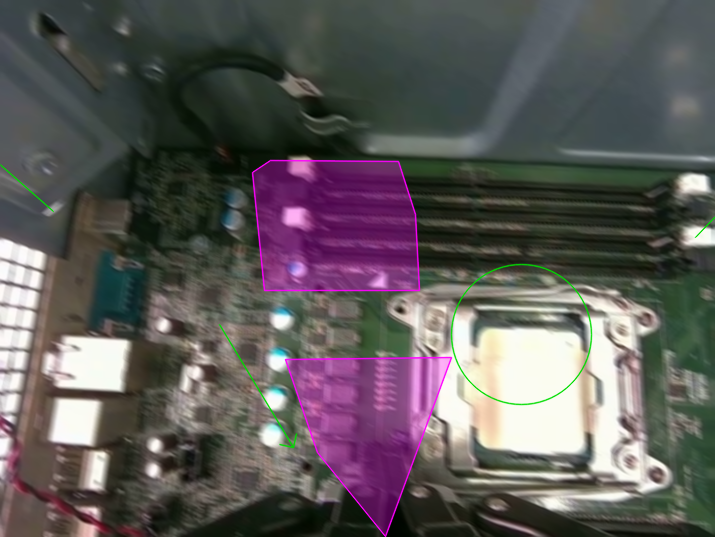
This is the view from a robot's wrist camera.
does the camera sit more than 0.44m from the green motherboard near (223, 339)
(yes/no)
no
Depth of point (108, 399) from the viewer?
Roughly 0.148m from the viewpoint.
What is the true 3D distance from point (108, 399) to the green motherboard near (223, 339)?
roughly 0.044m
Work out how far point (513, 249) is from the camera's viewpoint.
0.179m from the camera.
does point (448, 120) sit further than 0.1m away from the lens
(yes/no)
yes
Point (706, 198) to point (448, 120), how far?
0.101m
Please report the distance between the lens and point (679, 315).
It's roughly 0.174m from the lens.
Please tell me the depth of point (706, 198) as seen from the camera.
About 0.167m.
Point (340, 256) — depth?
0.180m.
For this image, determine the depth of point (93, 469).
0.151m from the camera.
